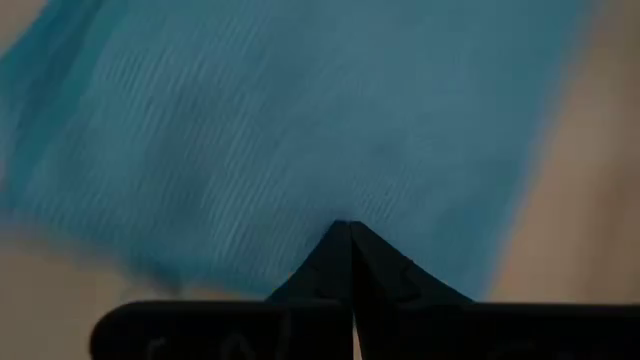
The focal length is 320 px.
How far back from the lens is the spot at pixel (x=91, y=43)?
I'd say 8.6 centimeters.
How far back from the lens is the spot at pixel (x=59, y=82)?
I'd say 8.4 centimeters.
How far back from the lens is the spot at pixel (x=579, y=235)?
I'd say 13.2 centimeters.
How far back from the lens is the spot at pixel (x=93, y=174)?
I'd say 8.7 centimeters.
